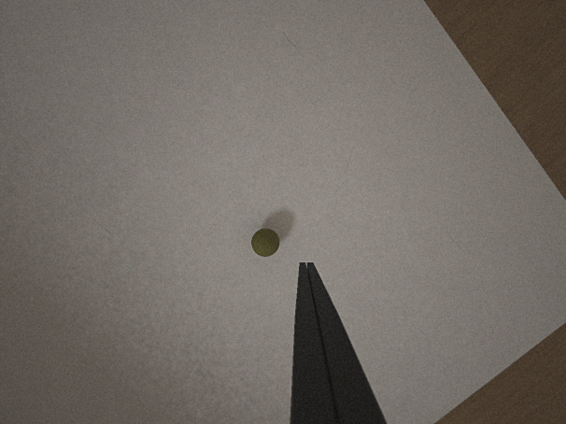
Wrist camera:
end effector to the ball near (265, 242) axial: 17 centimeters
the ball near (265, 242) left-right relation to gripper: Left
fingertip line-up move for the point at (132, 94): Left: 22 centimeters, up: 16 centimeters
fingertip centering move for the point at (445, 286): Right: 24 centimeters, down: 12 centimeters
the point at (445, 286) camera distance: 38 centimeters
